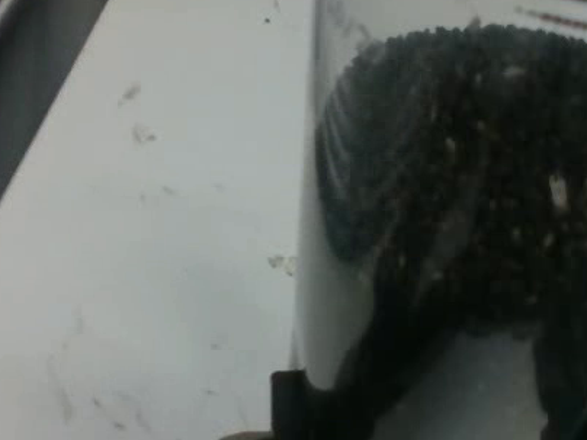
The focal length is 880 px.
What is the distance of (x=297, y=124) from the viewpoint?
0.475 meters

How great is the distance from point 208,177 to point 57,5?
0.440 m

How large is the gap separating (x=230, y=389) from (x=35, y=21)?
0.517 metres

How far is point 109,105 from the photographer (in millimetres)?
494

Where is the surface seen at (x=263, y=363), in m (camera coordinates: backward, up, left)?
(-0.374, -0.062, 0.013)

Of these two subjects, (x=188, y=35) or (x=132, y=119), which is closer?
(x=132, y=119)

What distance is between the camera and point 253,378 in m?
0.369

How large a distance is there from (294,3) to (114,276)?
0.746ft

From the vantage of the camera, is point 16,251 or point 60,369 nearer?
point 60,369

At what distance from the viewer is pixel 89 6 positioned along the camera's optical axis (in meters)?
0.893

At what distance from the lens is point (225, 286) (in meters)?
0.403

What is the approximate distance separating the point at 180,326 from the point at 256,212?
74mm

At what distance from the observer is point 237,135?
471mm

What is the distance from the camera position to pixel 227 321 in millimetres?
390

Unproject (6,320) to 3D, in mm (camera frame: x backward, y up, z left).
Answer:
(-399, -46, 131)

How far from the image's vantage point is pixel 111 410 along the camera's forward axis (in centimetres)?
36.4
